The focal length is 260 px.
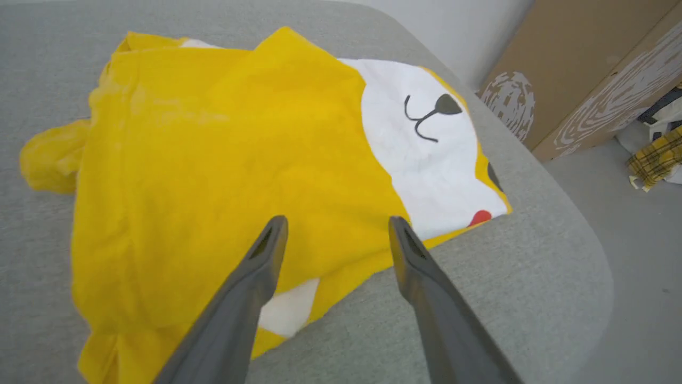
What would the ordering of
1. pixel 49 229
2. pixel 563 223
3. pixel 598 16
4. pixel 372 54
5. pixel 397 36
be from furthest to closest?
pixel 598 16 → pixel 397 36 → pixel 372 54 → pixel 563 223 → pixel 49 229

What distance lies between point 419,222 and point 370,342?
7.3cm

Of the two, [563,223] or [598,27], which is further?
[598,27]

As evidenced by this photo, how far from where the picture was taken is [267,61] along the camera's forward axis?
15.8 centimetres

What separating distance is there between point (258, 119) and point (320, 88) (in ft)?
0.16

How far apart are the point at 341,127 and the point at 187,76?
0.09m

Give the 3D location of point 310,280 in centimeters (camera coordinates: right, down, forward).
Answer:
(-1.4, 4.4, 12.9)

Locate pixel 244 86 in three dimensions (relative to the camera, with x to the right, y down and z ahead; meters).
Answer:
(-0.055, -0.062, 0.153)

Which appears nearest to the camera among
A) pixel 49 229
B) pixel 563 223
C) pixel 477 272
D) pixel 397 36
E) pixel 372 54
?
pixel 49 229

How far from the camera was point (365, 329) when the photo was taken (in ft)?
0.43

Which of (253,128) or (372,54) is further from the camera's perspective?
(372,54)

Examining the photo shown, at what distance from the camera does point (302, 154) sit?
0.14 m

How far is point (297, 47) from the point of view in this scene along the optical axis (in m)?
0.16

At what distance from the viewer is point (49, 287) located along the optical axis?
0.11 m

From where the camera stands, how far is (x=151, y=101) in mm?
131

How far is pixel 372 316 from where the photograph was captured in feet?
0.44

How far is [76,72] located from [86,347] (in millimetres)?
191

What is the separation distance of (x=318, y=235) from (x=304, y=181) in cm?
2.9

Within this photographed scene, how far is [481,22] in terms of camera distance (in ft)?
2.33

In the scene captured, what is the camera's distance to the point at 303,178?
0.451 feet

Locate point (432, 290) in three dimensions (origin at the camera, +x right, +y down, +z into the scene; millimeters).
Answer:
(25, 27, 71)

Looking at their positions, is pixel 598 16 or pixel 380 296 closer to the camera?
pixel 380 296

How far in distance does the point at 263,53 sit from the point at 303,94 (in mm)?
35
